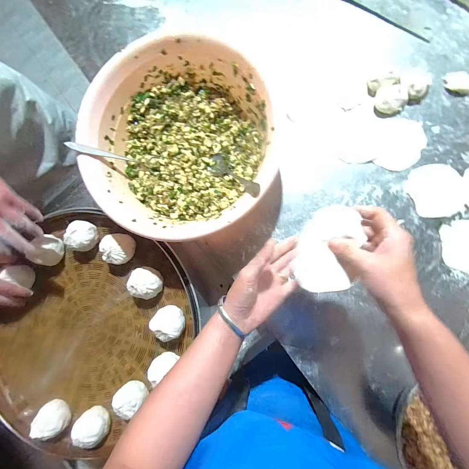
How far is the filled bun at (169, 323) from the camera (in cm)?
52.7
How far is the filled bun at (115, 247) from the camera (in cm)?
54.8
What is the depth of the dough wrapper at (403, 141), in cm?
50.5
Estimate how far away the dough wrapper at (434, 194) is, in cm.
49.4
